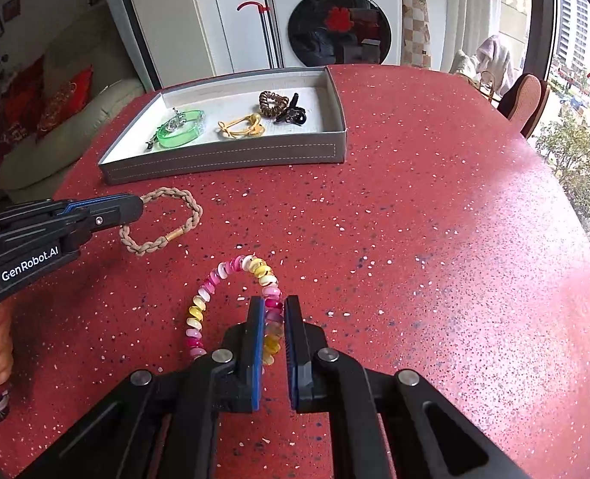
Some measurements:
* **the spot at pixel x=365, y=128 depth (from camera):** 29.2 centimetres.
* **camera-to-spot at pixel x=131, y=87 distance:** 84.6 centimetres.
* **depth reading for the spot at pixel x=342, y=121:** 24.0 centimetres.
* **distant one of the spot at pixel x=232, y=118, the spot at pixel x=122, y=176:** The spot at pixel x=232, y=118.
